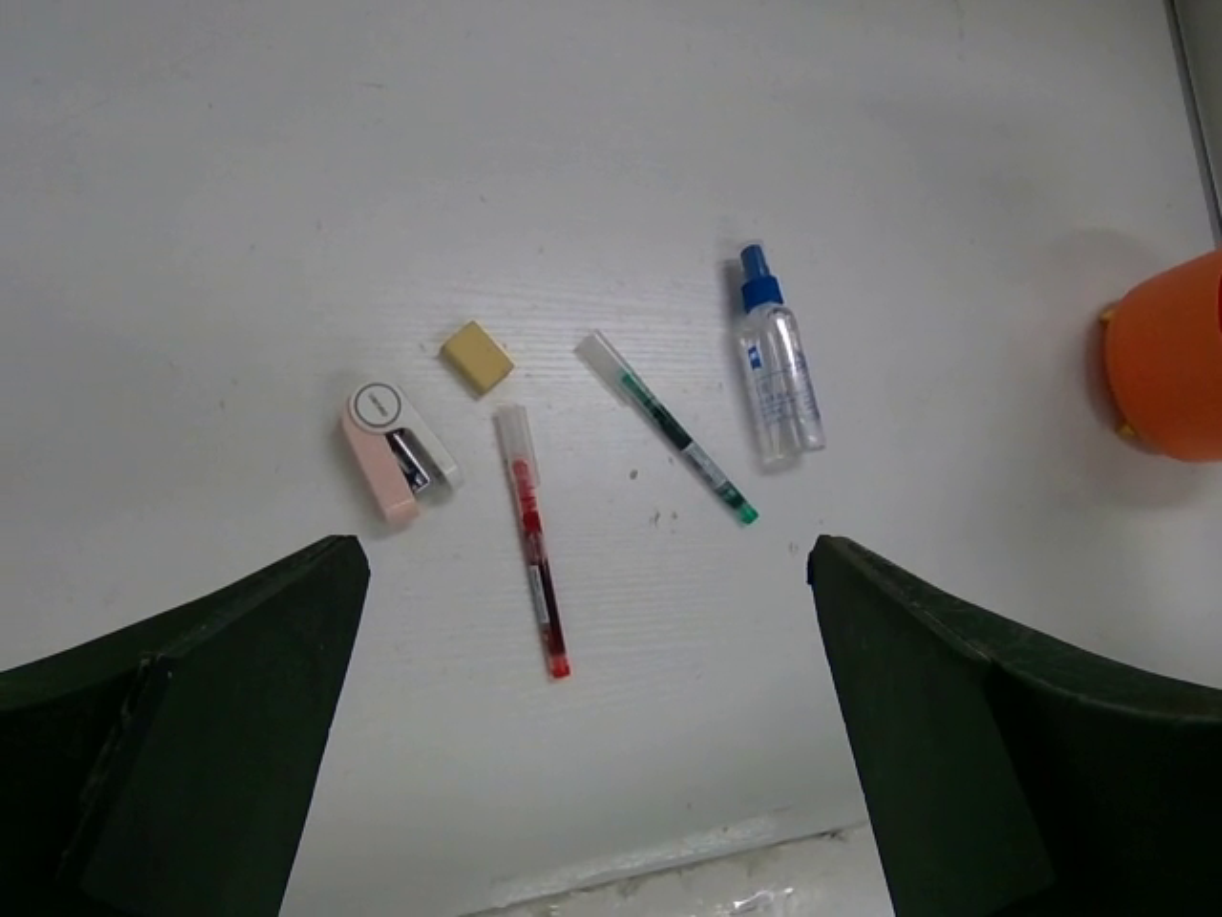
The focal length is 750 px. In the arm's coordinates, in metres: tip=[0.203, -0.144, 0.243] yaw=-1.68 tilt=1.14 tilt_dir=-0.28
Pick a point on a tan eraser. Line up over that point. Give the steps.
Tan eraser: at (476, 356)
Spot straight below the gripper: (438, 602)
Offset right in the picture ≈ 0.012 m
Offset up in the picture ≈ 0.123 m
Picture right, in the arm's axes = (cos(yaw), sin(yaw)) = (cos(-1.68), sin(-1.68)) = (-0.109, -0.994)
Picture up, in the arm's axes = (-sin(yaw), cos(yaw)) = (0.994, -0.109)
Move = offset right * picture right + offset up * picture up = 0.012 * (-0.109, -0.994) + 0.123 * (0.994, -0.109) = (0.121, -0.025) m
Goal = tip + move = (0.203, -0.144) + (0.121, -0.025) = (0.324, -0.169) m
Distance to move = sqrt(0.121^2 + (-0.025)^2) = 0.124 m
Lined up before the move (within 0.02 m)? 0.124 >= 0.02, so no
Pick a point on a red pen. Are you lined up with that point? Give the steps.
Red pen: at (533, 566)
Spot straight below the gripper: (438, 602)
Offset right in the picture ≈ 0.046 m
Offset up in the picture ≈ 0.018 m
Picture right, in the arm's axes = (cos(yaw), sin(yaw)) = (cos(-1.68), sin(-1.68)) = (-0.109, -0.994)
Picture up, in the arm's axes = (-sin(yaw), cos(yaw)) = (0.994, -0.109)
Move = offset right * picture right + offset up * picture up = 0.046 * (-0.109, -0.994) + 0.018 * (0.994, -0.109) = (0.013, -0.048) m
Goal = tip + move = (0.203, -0.144) + (0.013, -0.048) = (0.216, -0.192) m
Distance to move = sqrt(0.013^2 + (-0.048)^2) = 0.050 m
Lined up (within 0.02 m)? 0.050 >= 0.02, so no
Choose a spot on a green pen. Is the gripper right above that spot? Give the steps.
Green pen: at (671, 428)
Spot straight below the gripper: (438, 602)
Offset right in the picture ≈ 0.122 m
Offset up in the picture ≈ 0.096 m
Picture right, in the arm's axes = (cos(yaw), sin(yaw)) = (cos(-1.68), sin(-1.68)) = (-0.109, -0.994)
Picture up, in the arm's axes = (-sin(yaw), cos(yaw)) = (0.994, -0.109)
Move = offset right * picture right + offset up * picture up = 0.122 * (-0.109, -0.994) + 0.096 * (0.994, -0.109) = (0.082, -0.132) m
Goal = tip + move = (0.203, -0.144) + (0.082, -0.132) = (0.285, -0.276) m
Distance to move = sqrt(0.082^2 + (-0.132)^2) = 0.155 m
Lined up (within 0.02 m)? 0.155 >= 0.02, so no
